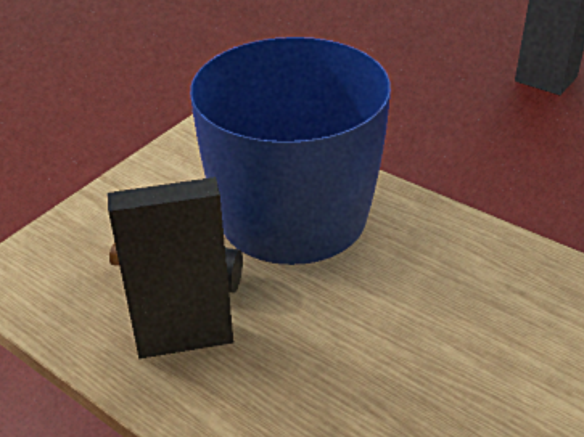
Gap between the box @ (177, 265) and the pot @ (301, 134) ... 9.7 cm
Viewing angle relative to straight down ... 49 degrees
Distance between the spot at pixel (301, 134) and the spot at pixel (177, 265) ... 39.4 cm
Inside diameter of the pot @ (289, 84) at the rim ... 24.6 cm
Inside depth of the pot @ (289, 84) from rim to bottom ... 20.7 cm
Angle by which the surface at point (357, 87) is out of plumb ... 3 degrees
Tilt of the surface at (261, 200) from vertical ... 5 degrees
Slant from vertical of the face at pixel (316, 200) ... 5 degrees
